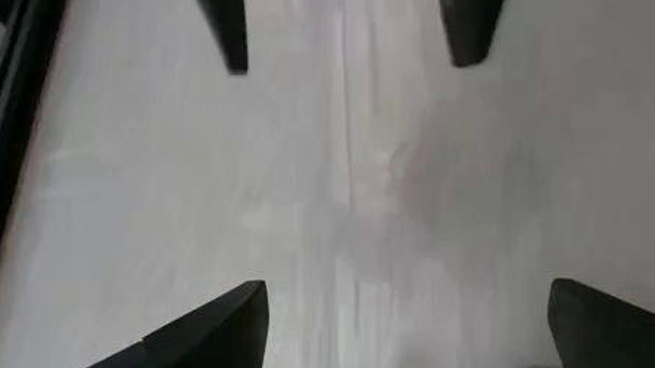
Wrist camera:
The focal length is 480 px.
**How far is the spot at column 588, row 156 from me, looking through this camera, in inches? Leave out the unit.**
8.4

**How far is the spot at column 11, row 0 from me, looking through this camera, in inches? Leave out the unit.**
16.0

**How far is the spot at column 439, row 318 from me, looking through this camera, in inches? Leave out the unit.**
8.0

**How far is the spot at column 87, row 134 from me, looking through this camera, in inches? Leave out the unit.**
11.9

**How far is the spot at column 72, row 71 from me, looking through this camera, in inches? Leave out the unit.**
13.0

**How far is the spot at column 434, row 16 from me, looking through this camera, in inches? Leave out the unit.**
10.7

